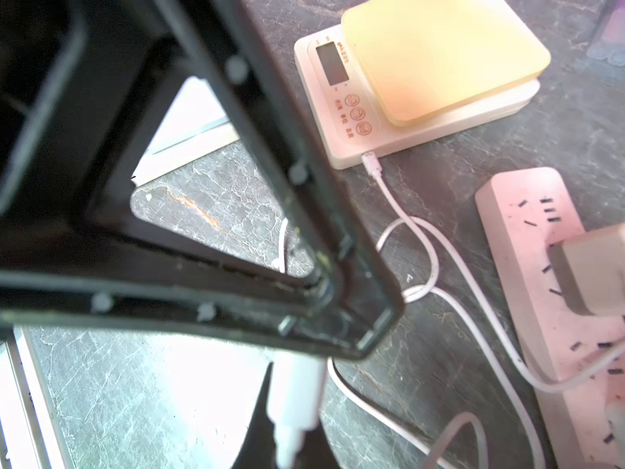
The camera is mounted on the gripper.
### As the gripper's camera sees it, which way, up or down, to aim at the electronic scale at (418, 80)?
Up in the wrist-cam view.

### What offset, measured in the gripper's frame, separates the fingertips from the small plug at (369, 159)? Give it in cm.
7.3 cm to the right, 4.0 cm up and 15.4 cm forward, gripper frame.

### teleop check: sideways distance from claw to the electronic scale at (418, 80)? Give it in cm.
Should be 11.1 cm to the right.

### My fingers vs the white plug at (297, 389): how far apart, left to right? Give it in cm.
It comes to 0.4 cm to the right.

### Suppose you drive the end effector forward by 40 cm. Would you still come up short of the electronic scale at (418, 80)?
no

